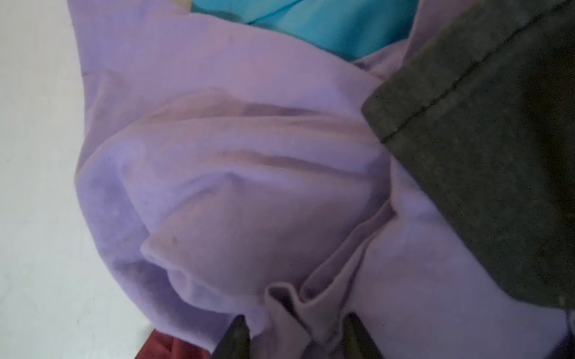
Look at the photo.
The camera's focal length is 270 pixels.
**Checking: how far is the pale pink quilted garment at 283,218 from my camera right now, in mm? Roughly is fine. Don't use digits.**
Not in this picture

**Can you see the dark grey-black garment?**
Yep

**What's the camera depth reading for the point at 441,263, in mm? Roughly is fine. Don't use digits.**
Eighty-seven millimetres

**how far away is the point at 247,264 from the camera in this shot
(Unit: mm) Roughly is fine. Don't use digits.**
Ninety-four millimetres

